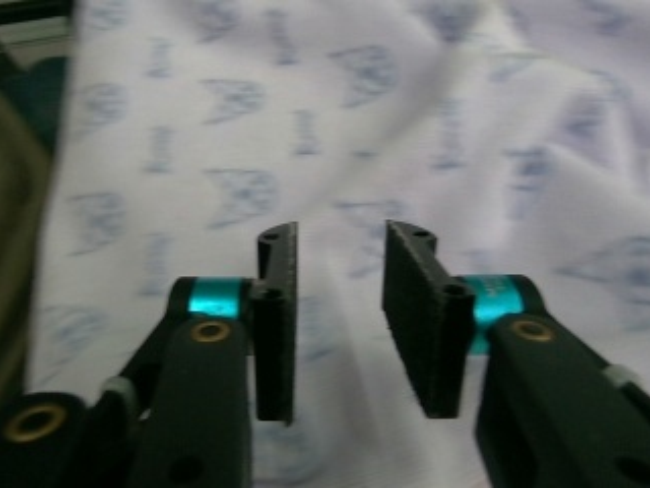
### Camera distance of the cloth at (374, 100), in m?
0.20

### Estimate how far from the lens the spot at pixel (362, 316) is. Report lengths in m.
0.15

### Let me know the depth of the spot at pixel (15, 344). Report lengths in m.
0.22

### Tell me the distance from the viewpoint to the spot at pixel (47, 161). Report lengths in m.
0.28

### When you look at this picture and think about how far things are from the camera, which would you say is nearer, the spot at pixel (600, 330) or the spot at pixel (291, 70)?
spot at pixel (600, 330)

